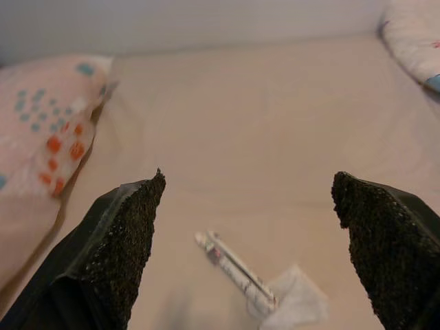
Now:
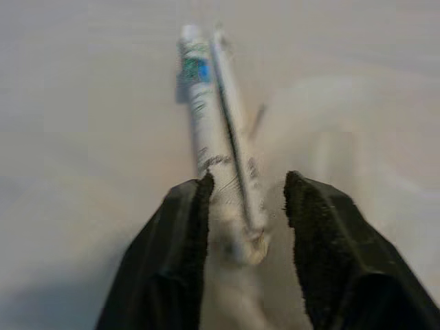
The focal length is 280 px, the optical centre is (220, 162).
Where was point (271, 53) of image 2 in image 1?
[265, 215]
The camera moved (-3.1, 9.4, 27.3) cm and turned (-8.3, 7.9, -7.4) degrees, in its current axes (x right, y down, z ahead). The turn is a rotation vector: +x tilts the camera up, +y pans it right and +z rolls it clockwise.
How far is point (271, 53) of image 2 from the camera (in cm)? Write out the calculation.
Match in image 1: (265, 215)
Lens distortion: small
With the camera's turn undone = (265, 215) rotated by (8.3, -7.9, 7.4) degrees = (221, 176)
Shift in y = 176 − 53 = 123 px
Pixels from centre = 176 − 162 = 14 px
Depth = (focal length × move down − pixels from centre × move ahead) ÷ shift = (280 × 9.4 − 14 × 27.3) ÷ 123 = (2632 − 382.2) ÷ 123 = 2249.8 ÷ 123 = 18.3 cm
